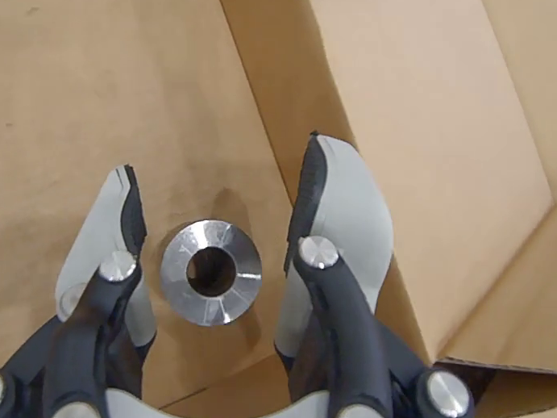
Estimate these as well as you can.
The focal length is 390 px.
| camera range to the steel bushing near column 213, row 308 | 13.9 centimetres |
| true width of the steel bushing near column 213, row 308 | 3.7 centimetres |
